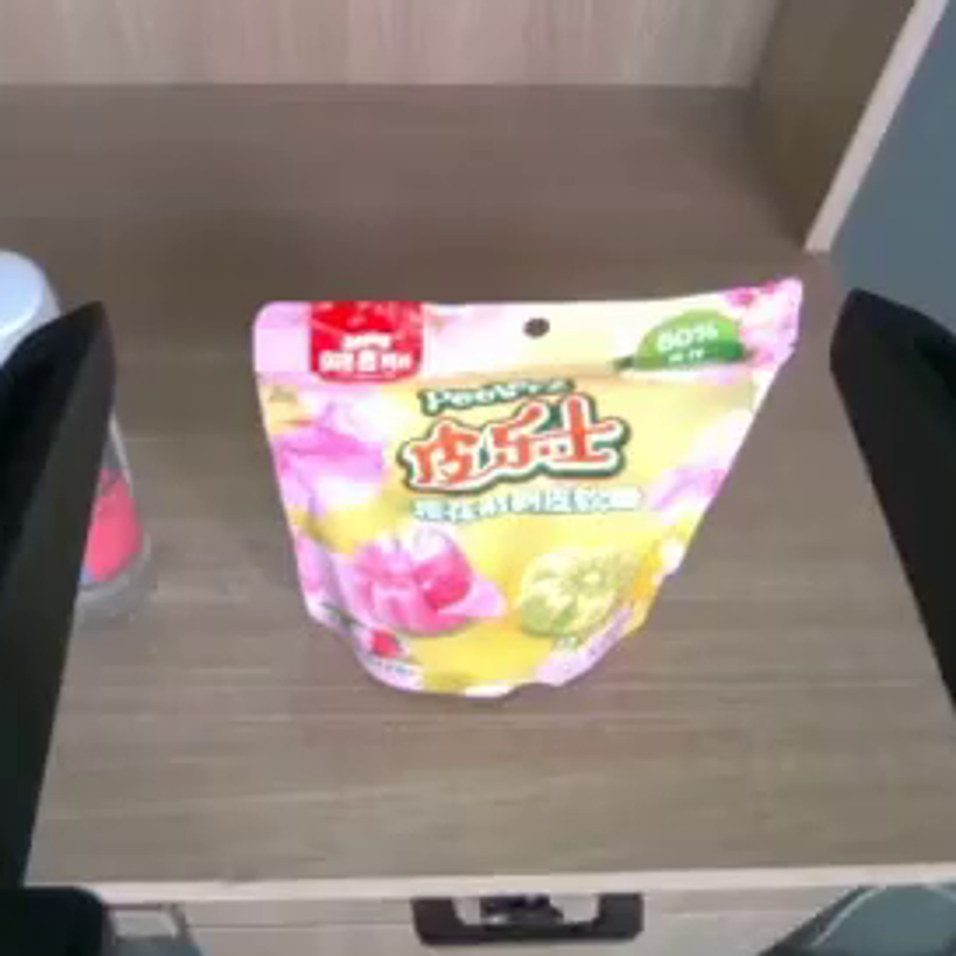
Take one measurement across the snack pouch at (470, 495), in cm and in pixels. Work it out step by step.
Real size ≈ 15.4 cm
Edge pixels: (280, 503), (718, 485)
Apparent size = √((718 - 280)² + (503 - 485)²) = 438 px
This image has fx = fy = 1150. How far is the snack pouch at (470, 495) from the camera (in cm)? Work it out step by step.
Depth = focal length × real size / apparent size = 1150 × 15.4 / 438 = 40.4 cm
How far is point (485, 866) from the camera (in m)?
0.46
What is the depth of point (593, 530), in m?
0.41
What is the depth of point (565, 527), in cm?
40.3
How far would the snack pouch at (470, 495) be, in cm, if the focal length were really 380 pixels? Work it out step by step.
Depth = focal length × real size / apparent size = 380 × 15.4 / 438 = 13.4 cm
